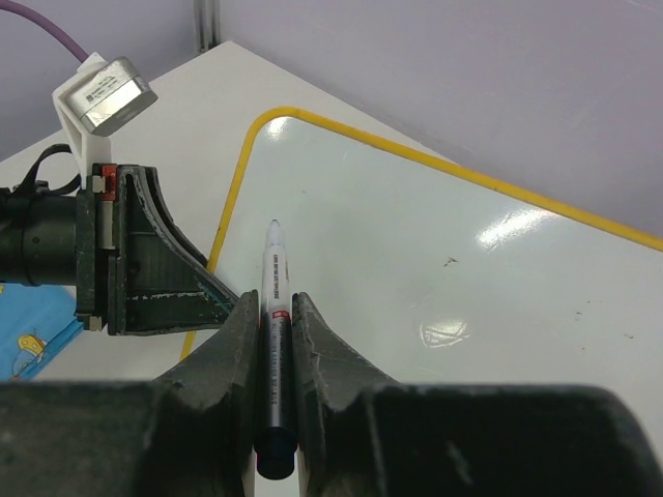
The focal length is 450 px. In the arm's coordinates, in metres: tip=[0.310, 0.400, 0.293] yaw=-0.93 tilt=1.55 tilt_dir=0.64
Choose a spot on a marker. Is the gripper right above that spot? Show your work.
Marker: pixel (276, 421)
Going straight down, the gripper lands at: (276, 300)
Offset right in the picture ≈ -0.001 m
Offset up in the picture ≈ -0.049 m
Picture right, in the arm's axes = (cos(yaw), sin(yaw)) = (cos(-0.93), sin(-0.93)) = (0.598, -0.802)
Picture up, in the arm's axes = (-sin(yaw), cos(yaw)) = (0.802, 0.598)
Move = offset right × picture right + offset up × picture up = -0.001 × (0.598, -0.802) + (-0.049) × (0.802, 0.598) = (-0.040, -0.029) m
New position = tip + move = (0.310, 0.400) + (-0.040, -0.029) = (0.270, 0.371) m
Distance to move = √((-0.040)² + (-0.029)²) = 0.049 m
Lined up (within 0.02 m)? 0.049 ≥ 0.02, so no
